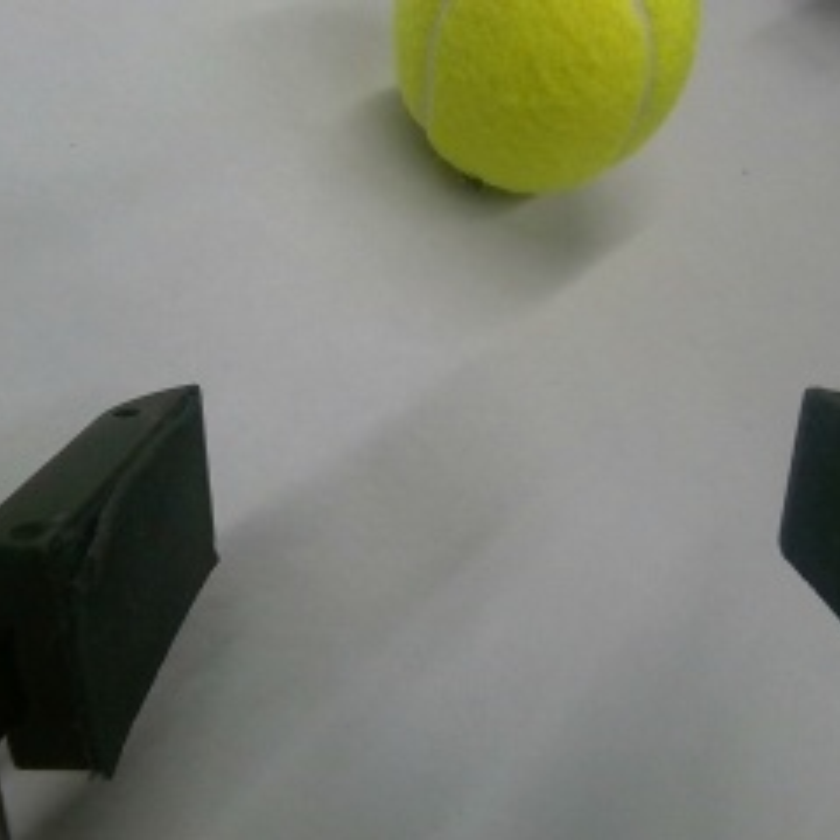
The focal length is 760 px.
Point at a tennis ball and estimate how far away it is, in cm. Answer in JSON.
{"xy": [540, 78], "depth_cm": 14.5}
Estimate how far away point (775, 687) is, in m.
0.152
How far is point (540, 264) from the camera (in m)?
0.185
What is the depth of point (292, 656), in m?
0.122
